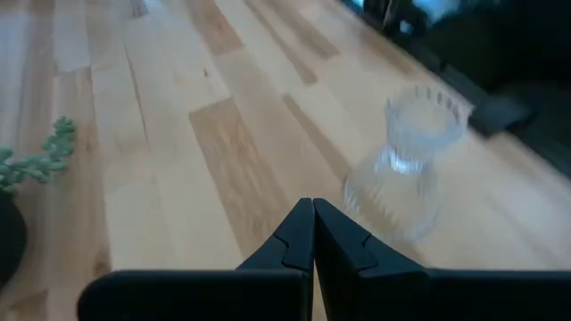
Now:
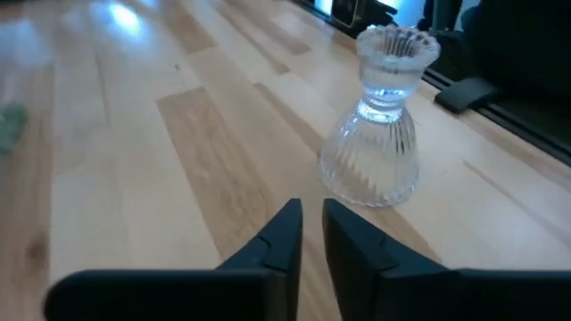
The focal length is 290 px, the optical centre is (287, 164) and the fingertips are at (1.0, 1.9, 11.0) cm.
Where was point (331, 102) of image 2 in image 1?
[359, 121]
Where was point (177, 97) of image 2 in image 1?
[207, 110]
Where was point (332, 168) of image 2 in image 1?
[357, 202]
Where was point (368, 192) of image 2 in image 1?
[391, 228]
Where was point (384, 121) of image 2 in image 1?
[407, 174]
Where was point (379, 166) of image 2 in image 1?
[401, 204]
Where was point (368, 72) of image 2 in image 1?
[392, 135]
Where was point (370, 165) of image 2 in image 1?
[393, 203]
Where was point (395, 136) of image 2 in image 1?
[417, 183]
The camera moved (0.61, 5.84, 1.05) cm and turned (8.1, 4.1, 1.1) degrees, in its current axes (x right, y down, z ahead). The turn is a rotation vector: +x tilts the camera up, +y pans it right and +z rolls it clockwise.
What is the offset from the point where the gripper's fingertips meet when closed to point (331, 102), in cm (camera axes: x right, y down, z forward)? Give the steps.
Same point in image 1: (359, 121)
Lens distortion: small
Corrected for the turn = (359, 121) rotated by (-8.1, -4.1, -1.1) degrees = (336, 162)
Parallax in y = 162 - 102 = 60 px
Pixels from centre = 162 - 164 = -2 px
Depth = (focal length * move down - pixels from centre * move ahead) / parallax = (290 * 5.84 - (-2) * 1.05) / 60 = (1693.6 - (-2.1)) / 60 = 1695.7 / 60 = 28.3 cm
Right of the camera = (x - centre x) * depth / focal length = (331 - 287) * 28.3 / 290 = 4.3 cm
Down from the camera = (y - centre y) * depth / focal length = (102 - 164) * 28.3 / 290 = -6.1 cm
From the fingertips = (right, down, depth) - fingertips = (4.3, -6.1, 28.3) - (1.0, 1.9, 11.0) = (3.3, -8.0, 17.3) cm
Is that point where the fingertips would close? no
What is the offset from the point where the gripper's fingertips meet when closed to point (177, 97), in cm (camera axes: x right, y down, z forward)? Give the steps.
Same point in image 1: (207, 110)
Lens distortion: small
Corrected for the turn = (207, 110) rotated by (-8.1, -4.1, -1.1) degrees = (185, 153)
Parallax in y = 153 - 97 = 56 px
Pixels from centre = 153 - 164 = -11 px
Depth = (focal length * move down - pixels from centre * move ahead) / parallax = (290 * 5.84 - (-11) * 1.05) / 56 = (1693.6 - (-11.55)) / 56 = 1705.15 / 56 = 30.4 cm
Right of the camera = (x - centre x) * depth / focal length = (177 - 287) * 30.4 / 290 = -11.5 cm
Down from the camera = (y - centre y) * depth / focal length = (97 - 164) * 30.4 / 290 = -7.0 cm
From the fingertips = (right, down, depth) - fingertips = (-11.5, -7.0, 30.4) - (1.0, 1.9, 11.0) = (-12.5, -8.9, 19.4) cm
Is that point where the fingertips would close? no
